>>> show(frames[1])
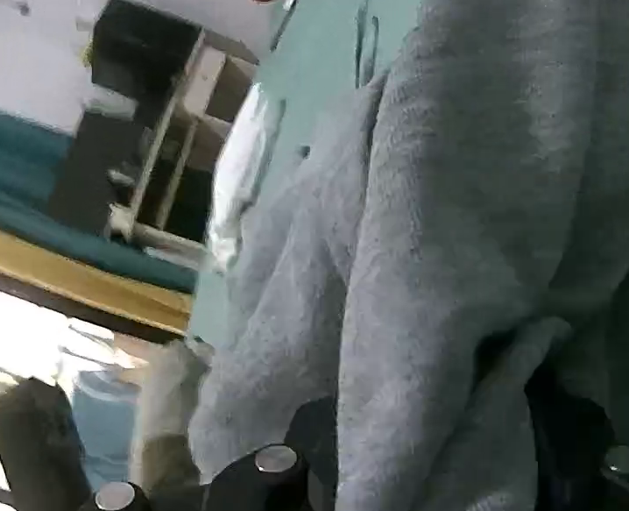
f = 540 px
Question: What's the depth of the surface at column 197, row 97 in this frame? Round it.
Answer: 6ft.

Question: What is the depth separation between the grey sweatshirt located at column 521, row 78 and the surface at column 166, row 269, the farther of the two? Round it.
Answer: 6ft.

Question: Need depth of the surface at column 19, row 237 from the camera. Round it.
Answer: 6ft.

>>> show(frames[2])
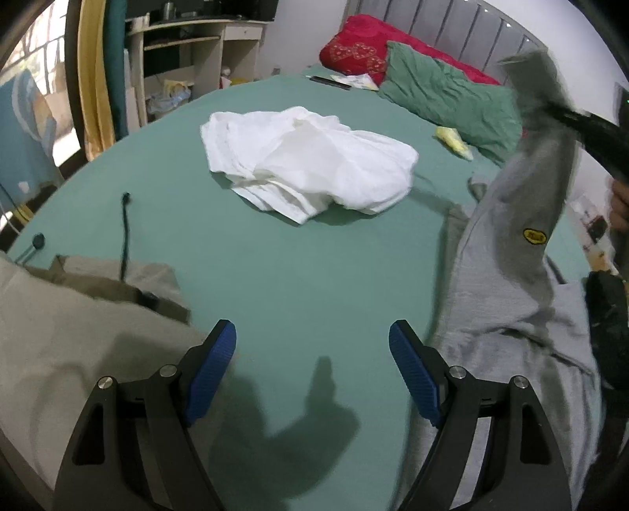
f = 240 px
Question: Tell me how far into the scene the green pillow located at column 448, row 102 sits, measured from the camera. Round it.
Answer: 2ft.

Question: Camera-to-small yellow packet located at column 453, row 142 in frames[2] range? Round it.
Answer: 2ft.

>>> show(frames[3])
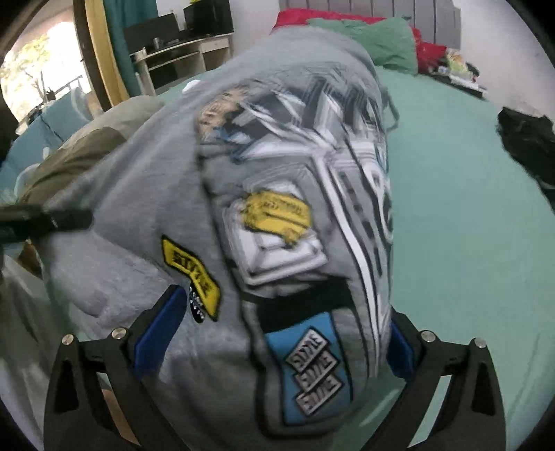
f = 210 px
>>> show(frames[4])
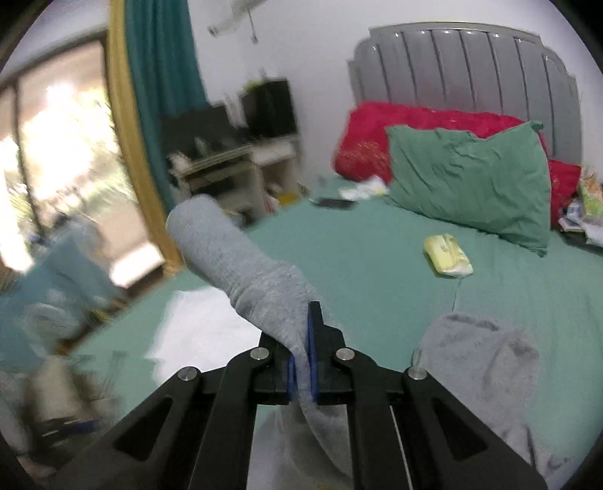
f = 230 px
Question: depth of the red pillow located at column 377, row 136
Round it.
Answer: 3ft.

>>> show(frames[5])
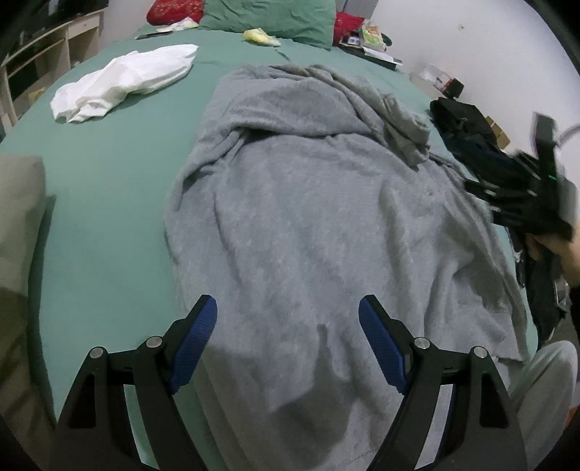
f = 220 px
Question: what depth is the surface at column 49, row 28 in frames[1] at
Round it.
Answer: 7ft.

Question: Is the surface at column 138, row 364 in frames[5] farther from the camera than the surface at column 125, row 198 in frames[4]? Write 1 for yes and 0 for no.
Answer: 0

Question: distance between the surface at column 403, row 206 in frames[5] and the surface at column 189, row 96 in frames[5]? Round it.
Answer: 1ft.

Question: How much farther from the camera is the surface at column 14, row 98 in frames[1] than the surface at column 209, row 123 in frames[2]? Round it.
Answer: 6ft.

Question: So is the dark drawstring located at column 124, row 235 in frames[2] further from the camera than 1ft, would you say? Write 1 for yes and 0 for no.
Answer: 0

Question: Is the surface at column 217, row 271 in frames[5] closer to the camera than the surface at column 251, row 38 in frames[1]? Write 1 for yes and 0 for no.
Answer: 1

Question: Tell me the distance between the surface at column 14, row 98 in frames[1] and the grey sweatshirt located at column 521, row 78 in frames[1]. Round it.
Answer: 9ft.

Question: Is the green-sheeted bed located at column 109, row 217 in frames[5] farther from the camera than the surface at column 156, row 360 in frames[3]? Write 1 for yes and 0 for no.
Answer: 1

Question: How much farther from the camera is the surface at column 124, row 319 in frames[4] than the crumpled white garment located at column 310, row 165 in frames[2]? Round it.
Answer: 1ft.

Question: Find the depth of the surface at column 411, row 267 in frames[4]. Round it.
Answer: 2ft.

